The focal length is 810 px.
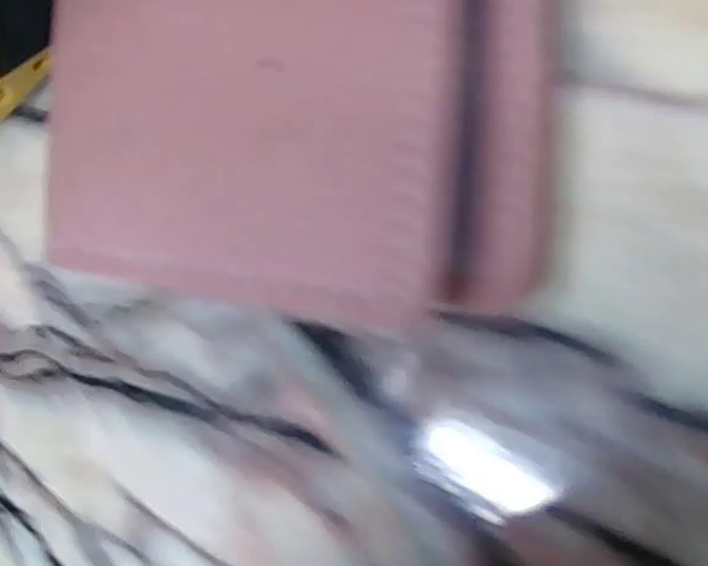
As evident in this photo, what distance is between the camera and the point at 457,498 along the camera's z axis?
99 mm

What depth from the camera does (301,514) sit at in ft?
0.373

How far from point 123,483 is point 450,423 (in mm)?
69

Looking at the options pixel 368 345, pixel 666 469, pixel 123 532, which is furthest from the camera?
pixel 123 532

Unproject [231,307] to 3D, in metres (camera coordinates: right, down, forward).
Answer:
(-0.018, 0.004, 0.121)

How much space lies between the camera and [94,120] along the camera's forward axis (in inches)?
4.26

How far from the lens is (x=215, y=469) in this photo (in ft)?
0.406

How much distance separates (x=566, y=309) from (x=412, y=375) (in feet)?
0.075

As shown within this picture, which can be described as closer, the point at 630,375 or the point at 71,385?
the point at 630,375

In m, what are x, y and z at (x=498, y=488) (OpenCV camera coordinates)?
(0.018, 0.025, 0.095)

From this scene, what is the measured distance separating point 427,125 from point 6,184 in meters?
0.110

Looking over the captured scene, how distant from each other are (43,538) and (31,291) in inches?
2.08

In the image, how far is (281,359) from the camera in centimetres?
11.5

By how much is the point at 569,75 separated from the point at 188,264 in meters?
0.052

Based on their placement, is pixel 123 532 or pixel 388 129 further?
pixel 123 532

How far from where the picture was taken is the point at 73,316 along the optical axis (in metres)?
0.145

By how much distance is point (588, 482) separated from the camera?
88mm

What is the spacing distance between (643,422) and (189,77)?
6.8 cm

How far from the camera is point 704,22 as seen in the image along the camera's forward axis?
7.8 cm

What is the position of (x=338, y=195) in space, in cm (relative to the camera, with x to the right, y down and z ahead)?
(-0.2, -1.0, 8.9)

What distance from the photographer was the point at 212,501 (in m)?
0.125

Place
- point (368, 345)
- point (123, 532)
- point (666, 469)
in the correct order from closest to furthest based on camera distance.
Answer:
point (666, 469)
point (368, 345)
point (123, 532)
